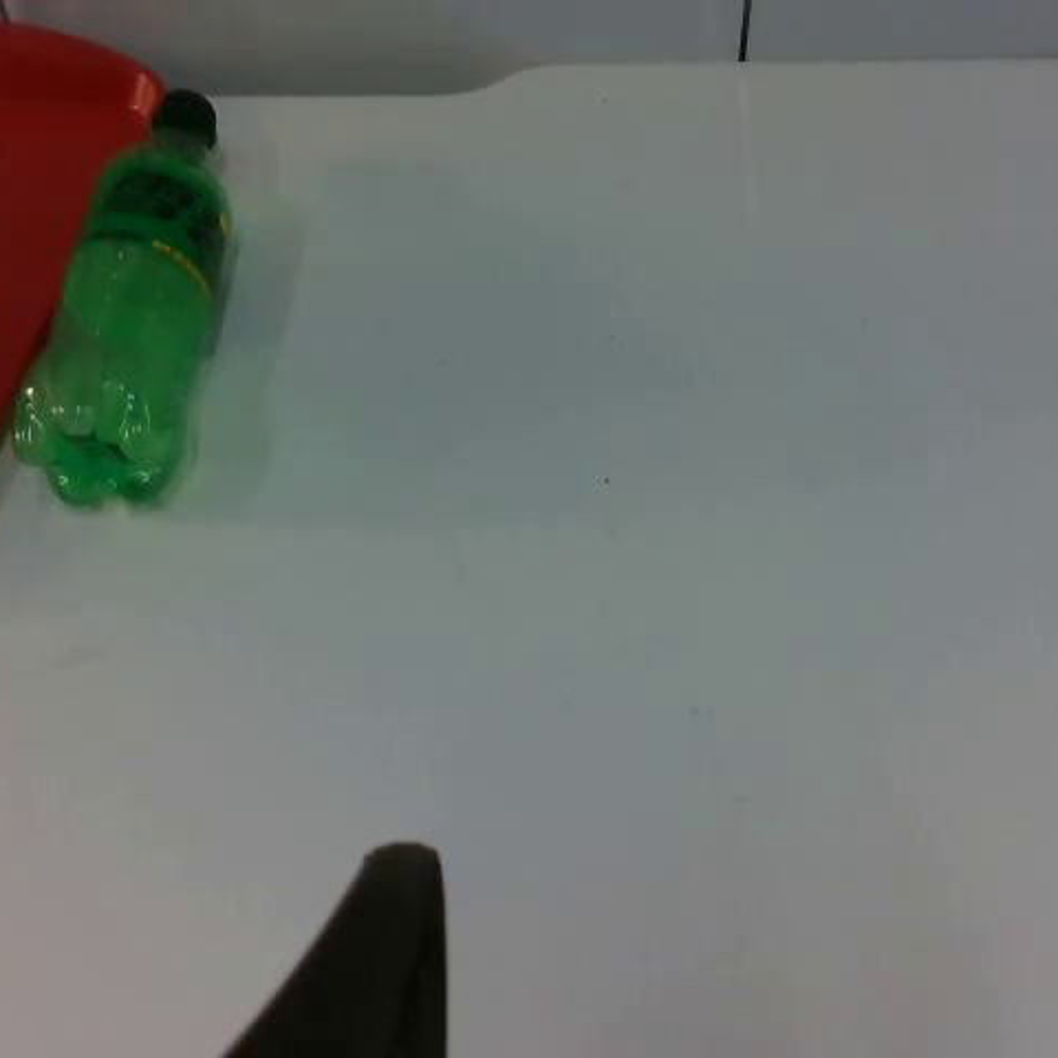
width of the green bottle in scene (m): 0.062
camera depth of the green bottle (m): 0.506
